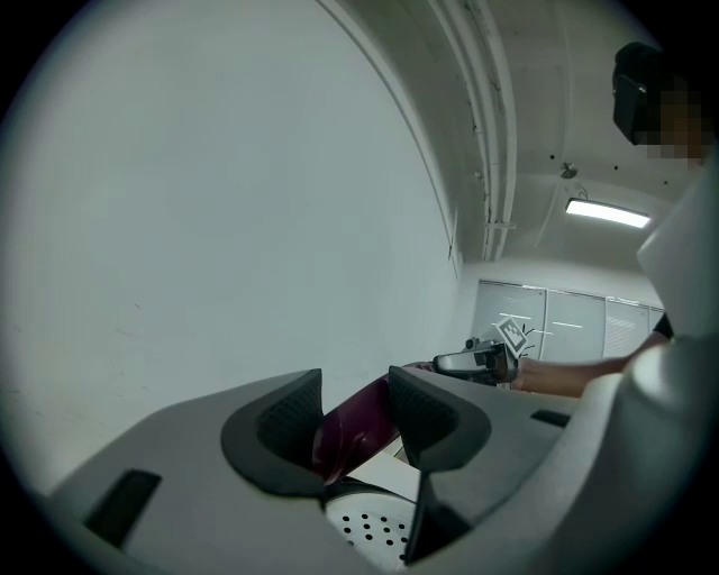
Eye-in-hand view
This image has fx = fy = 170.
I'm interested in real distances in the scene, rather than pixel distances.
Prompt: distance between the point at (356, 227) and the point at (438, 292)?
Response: around 109.1 centimetres

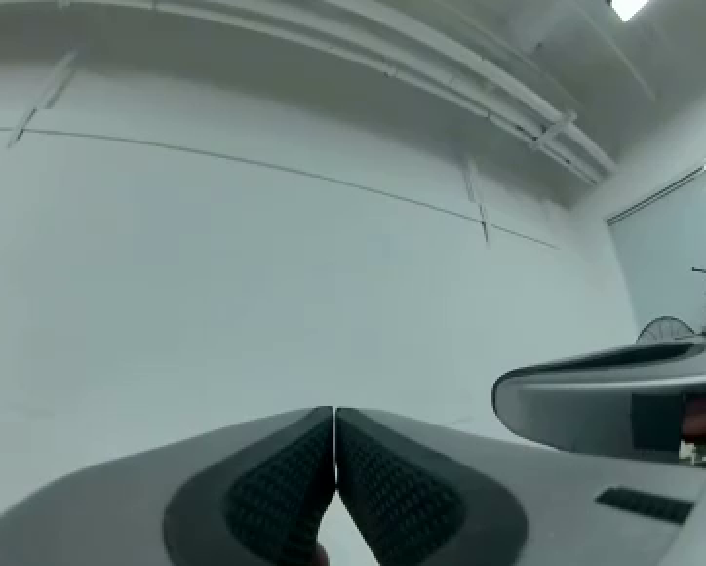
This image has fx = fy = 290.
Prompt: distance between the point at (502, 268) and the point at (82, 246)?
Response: around 205.9 centimetres

